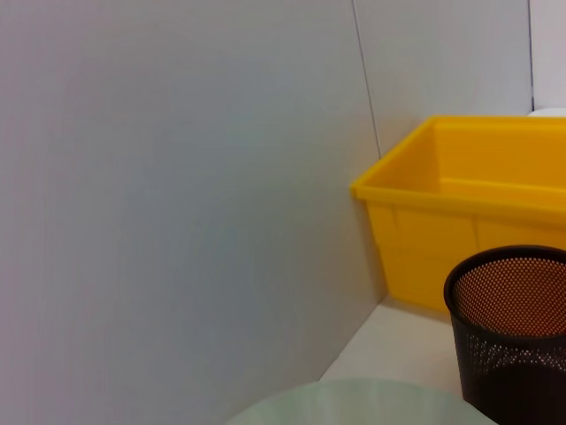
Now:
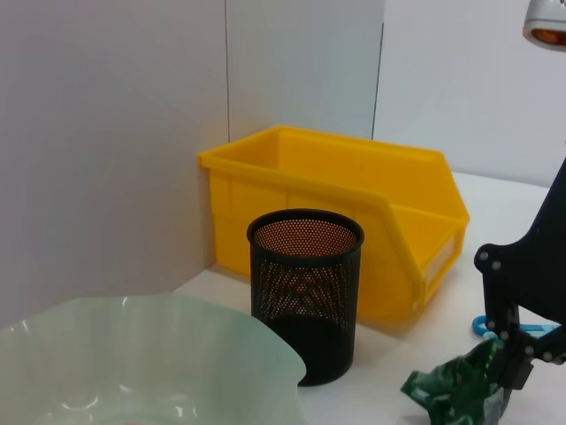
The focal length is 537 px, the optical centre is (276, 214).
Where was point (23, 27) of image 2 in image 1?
[145, 124]
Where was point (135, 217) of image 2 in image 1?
[298, 279]
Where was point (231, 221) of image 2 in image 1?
[401, 252]
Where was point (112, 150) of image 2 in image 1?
[262, 218]
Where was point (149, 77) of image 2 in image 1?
[286, 122]
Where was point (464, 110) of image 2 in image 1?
out of view
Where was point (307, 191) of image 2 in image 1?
[502, 217]
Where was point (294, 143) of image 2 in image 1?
[455, 136]
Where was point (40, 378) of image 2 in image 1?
out of view
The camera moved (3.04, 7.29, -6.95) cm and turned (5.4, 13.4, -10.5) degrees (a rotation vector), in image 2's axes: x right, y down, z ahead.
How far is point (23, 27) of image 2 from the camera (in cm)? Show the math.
Match in image 1: (145, 124)
Lens distortion: small
Corrected for the turn = (145, 124) rotated by (-5.4, -13.4, 10.5) degrees = (21, 134)
Disparity in y = 134 - 27 = 107 px
Pixels from centre = 134 - 214 = -80 px
Depth = (focal length × move down - pixels from centre × move ahead) / disparity = (537 × 7.29 - (-80) × (-6.95)) / 107 = (3914.73 - 556) / 107 = 3358.73 / 107 = 31.4 cm
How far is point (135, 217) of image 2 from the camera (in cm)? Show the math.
Match in image 1: (298, 279)
Lens distortion: small
Corrected for the turn = (298, 279) rotated by (-5.4, -13.4, 10.5) degrees = (153, 324)
Disparity in y = 324 - 217 = 107 px
Pixels from centre = 324 - 214 = 110 px
Depth = (focal length × move down - pixels from centre × move ahead) / disparity = (537 × 7.29 - 110 × (-6.95)) / 107 = (3914.73 - (-764.5)) / 107 = 4679.23 / 107 = 43.7 cm
